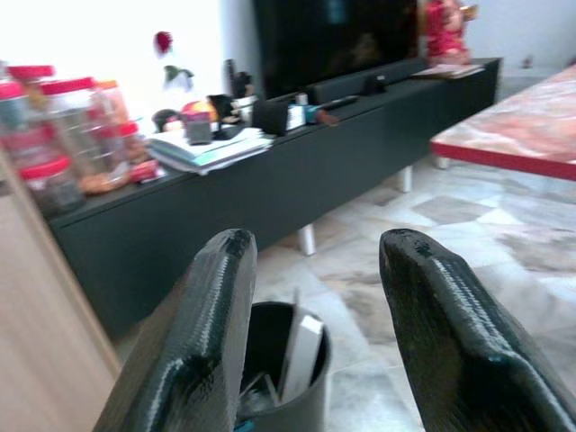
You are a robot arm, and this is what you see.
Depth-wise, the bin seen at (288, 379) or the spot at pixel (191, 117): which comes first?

The bin seen at (288, 379)

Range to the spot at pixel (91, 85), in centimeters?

86.6 centimeters

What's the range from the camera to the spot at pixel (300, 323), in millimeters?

811 millimeters

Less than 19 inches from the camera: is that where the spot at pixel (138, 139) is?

No

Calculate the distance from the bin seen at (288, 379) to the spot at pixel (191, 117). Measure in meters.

0.731 meters

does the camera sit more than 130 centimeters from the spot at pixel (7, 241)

No

